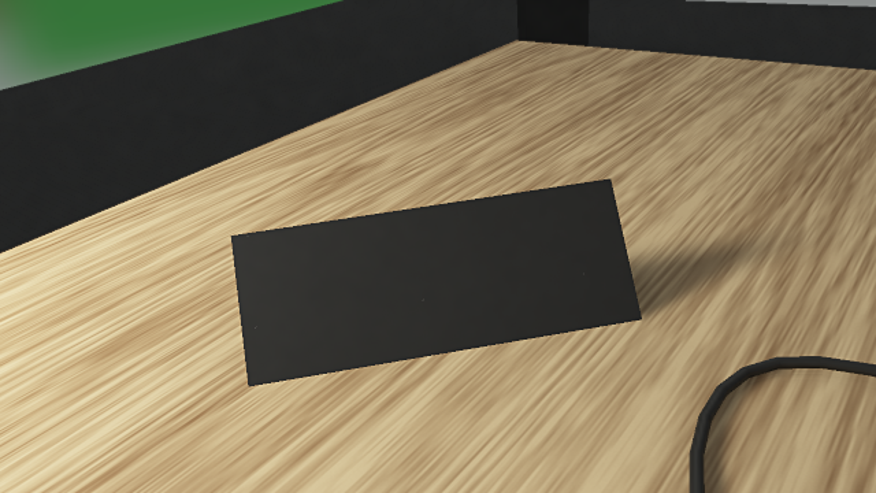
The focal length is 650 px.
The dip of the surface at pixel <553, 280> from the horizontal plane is 50°.
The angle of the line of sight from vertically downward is 60°.
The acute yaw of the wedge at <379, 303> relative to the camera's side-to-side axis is 9°.
